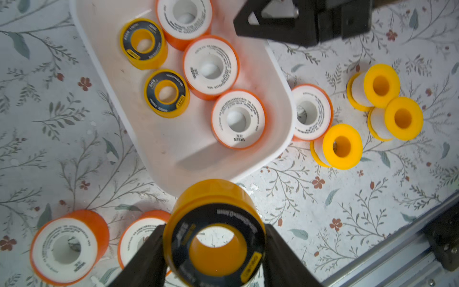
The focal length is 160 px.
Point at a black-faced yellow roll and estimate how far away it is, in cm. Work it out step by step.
Position in the image: (214, 203)
Edges: (163, 233), (265, 233)
Size in pixels = 265 − 163 = 102 px
True size ≈ 4.9 cm
Distance from the camera = focal length × true size ÷ size in pixels = 160 × 4.9 ÷ 102 = 7.7 cm
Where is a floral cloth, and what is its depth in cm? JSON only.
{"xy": [70, 162], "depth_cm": 20.5}
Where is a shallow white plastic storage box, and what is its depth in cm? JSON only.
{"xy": [184, 157], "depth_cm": 21.2}
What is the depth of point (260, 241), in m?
0.079
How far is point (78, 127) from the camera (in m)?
0.207
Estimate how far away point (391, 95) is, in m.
0.225
